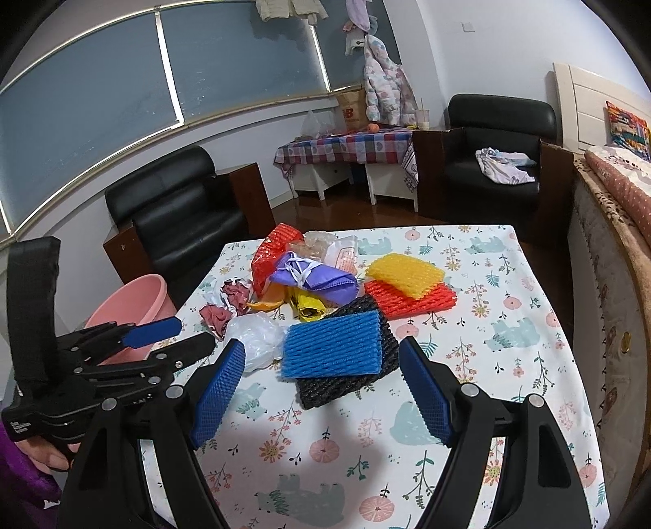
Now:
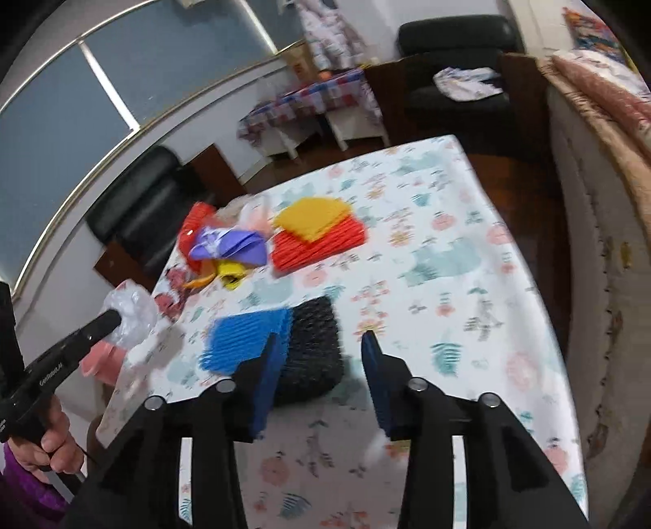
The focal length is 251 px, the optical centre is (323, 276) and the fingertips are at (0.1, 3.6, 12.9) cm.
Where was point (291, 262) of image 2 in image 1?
[391, 313]
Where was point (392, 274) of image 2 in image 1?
[477, 340]
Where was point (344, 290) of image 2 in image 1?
[436, 347]
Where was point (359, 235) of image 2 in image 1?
[450, 301]
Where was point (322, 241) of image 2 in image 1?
[422, 301]
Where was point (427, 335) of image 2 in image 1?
[507, 389]
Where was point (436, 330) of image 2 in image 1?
[513, 386]
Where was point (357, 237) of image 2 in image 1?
[449, 302]
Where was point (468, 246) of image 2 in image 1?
[530, 325]
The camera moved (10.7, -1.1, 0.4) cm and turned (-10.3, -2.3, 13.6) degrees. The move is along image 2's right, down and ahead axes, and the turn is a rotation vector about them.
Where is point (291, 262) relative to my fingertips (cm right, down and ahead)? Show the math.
Same point in image 1: (391, 313)
Lens distortion: small
With the camera's turn undone = (391, 313) rotated by (10.3, 2.3, -13.6) degrees = (403, 250)
Parallax in x = 403 - 291 = 112 px
Pixels from centre = 403 - 323 = 80 px
Depth = (focal length * move right - pixels from centre * move ahead) / parallax = (251 * 10.7 - 80 * 0.4) / 112 = (2685.7 - 32) / 112 = 2653.7 / 112 = 23.7 cm
Right of the camera = (x - centre x) * depth / focal length = (291 - 323) * 23.7 / 251 = -3.0 cm
Down from the camera = (y - centre y) * depth / focal length = (262 - 276) * 23.7 / 251 = -1.3 cm
Offset = (right, down, depth) - fingertips = (-3.0, -1.3, 23.7) - (0.1, 3.6, 12.9) = (-3.1, -4.9, 10.8) cm
Would closing now pinch that exact spot? no
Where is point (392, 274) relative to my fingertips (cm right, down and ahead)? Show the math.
Same point in image 1: (477, 340)
Lens distortion: too large to triangulate
Depth ≈ 19.7 cm
Right of the camera = (x - centre x) * depth / focal length = (392 - 323) * 19.7 / 251 = 5.4 cm
Down from the camera = (y - centre y) * depth / focal length = (274 - 276) * 19.7 / 251 = -0.2 cm
Offset = (right, down, depth) - fingertips = (5.4, -0.2, 19.7) - (0.1, 3.6, 12.9) = (5.3, -3.8, 6.8) cm
Would closing now pinch that exact spot? no
